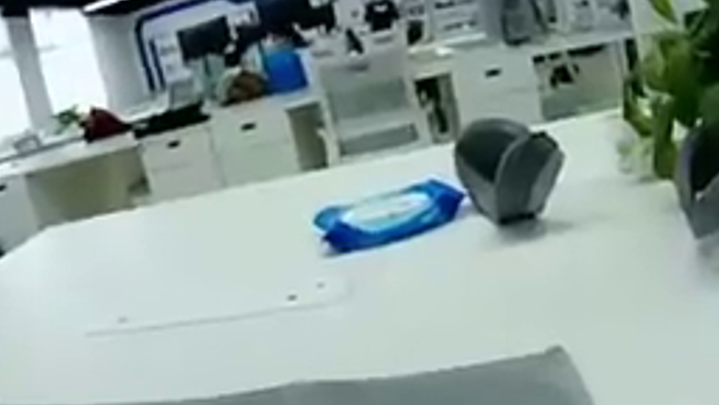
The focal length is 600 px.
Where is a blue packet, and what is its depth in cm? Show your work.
Location: (369, 223)
Edges: (325, 235), (465, 196)
Size in pixels = √((465 − 325)² + (235 − 196)²) = 145 px
Physical size ≈ 17.9 cm
Distance from the camera = focal length × physical size / size in pixels = 600 × 17.9 / 145 = 74.1 cm
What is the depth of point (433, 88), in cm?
295.6
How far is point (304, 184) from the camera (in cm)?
108.7
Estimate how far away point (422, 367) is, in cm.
41.6
